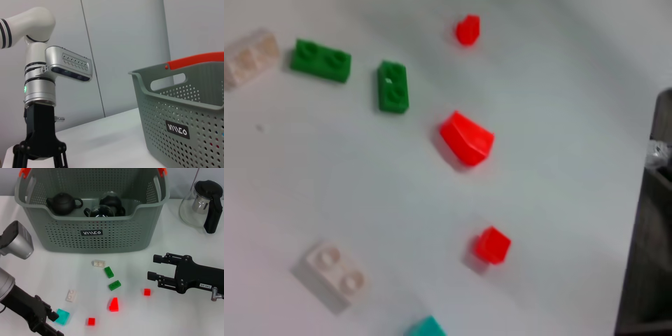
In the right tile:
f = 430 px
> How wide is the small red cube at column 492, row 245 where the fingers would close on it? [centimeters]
1.8 cm.
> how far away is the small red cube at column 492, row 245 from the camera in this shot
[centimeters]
24.1 cm.
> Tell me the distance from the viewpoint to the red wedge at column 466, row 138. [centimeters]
26.1 cm.
